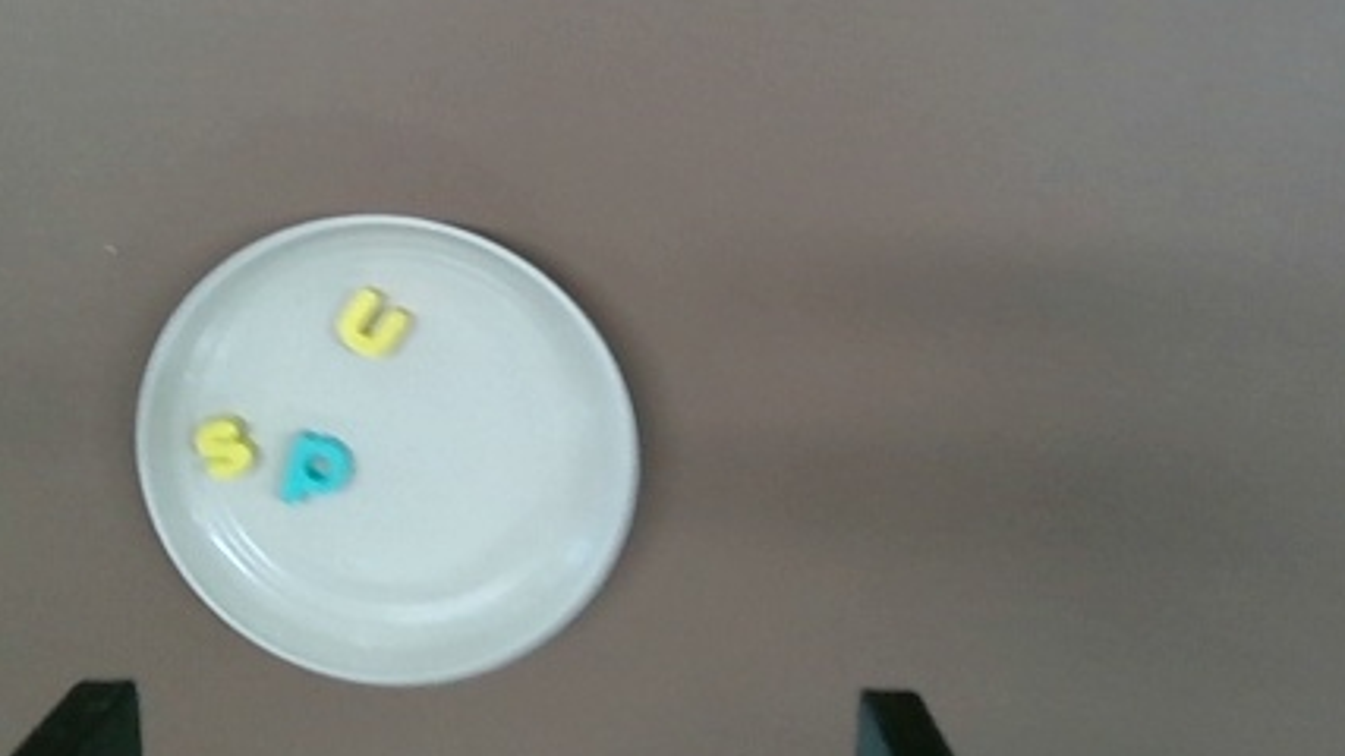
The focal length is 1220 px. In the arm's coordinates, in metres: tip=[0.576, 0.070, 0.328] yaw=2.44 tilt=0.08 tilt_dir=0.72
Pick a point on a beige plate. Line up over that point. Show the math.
Beige plate: at (489, 540)
Going straight down, the gripper lands at: (565, 256)
Gap right in the image ~ -0.034 m
Gap up in the image ~ -0.121 m
Image right, in the arm's axes = (cos(yaw), sin(yaw)) = (cos(2.44), sin(2.44)) = (-0.764, 0.645)
Image up, in the arm's axes = (-sin(yaw), cos(yaw)) = (-0.645, -0.764)
Move = gap right * image right + gap up * image up = -0.034 * (-0.764, 0.645) + (-0.121) * (-0.645, -0.764) = (0.104, 0.071) m
Goal = tip + move = (0.576, 0.070) + (0.104, 0.071) = (0.680, 0.141) m
Distance to move = sqrt(0.104**2 + 0.071**2) = 0.126 m
Lined up before moving (within 0.02 m)? 0.126 >= 0.02, so no
